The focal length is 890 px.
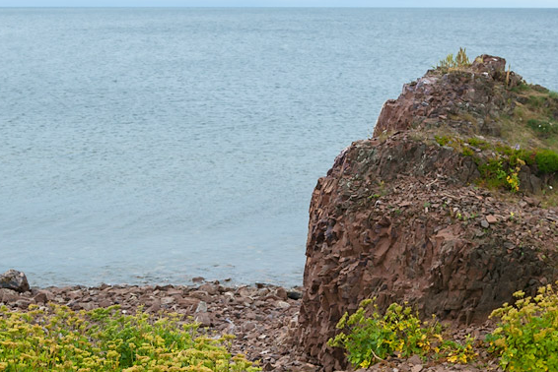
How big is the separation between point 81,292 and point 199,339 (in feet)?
29.2

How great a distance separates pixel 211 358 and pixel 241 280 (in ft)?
39.0

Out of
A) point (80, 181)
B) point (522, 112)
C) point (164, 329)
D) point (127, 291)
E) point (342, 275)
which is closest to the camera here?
point (164, 329)

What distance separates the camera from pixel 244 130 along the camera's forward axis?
1766 inches

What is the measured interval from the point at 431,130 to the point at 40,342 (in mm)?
7227

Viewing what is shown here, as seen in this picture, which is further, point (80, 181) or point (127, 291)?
point (80, 181)

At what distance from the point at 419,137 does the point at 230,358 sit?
5.13 meters

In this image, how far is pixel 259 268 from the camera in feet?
70.8

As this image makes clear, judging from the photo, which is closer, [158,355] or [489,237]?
[158,355]

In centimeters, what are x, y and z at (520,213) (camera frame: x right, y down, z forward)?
(328, 39, 1268)

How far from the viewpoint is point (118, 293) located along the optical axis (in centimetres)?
1847

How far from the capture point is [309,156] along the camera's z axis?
3751 cm

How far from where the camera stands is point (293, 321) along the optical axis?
50.0 ft

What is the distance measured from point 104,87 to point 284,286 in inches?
1939

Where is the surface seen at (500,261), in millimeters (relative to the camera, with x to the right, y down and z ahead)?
(2830, 987, 11831)

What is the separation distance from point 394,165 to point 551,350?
13.2 feet

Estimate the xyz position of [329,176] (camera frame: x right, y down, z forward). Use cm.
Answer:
(76, -13, 1384)

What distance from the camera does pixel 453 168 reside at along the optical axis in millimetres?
13402

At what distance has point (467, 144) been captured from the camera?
13.7 meters

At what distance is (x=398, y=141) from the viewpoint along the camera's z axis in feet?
44.5

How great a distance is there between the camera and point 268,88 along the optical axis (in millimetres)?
66004

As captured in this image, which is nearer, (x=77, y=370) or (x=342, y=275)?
(x=77, y=370)

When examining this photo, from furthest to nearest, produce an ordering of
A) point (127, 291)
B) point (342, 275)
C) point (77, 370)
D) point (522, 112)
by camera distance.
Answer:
1. point (127, 291)
2. point (522, 112)
3. point (342, 275)
4. point (77, 370)
